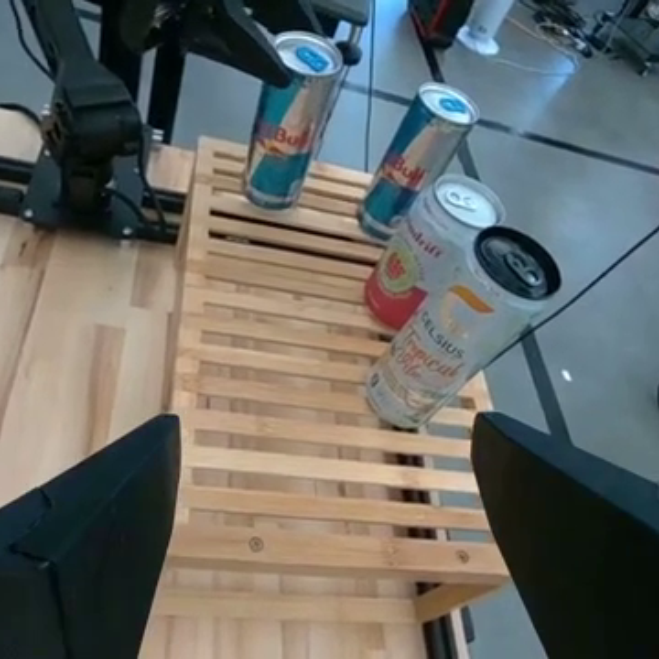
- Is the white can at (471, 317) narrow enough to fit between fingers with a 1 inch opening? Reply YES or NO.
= NO
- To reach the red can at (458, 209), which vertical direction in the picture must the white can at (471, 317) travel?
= up
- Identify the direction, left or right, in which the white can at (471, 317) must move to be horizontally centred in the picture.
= left
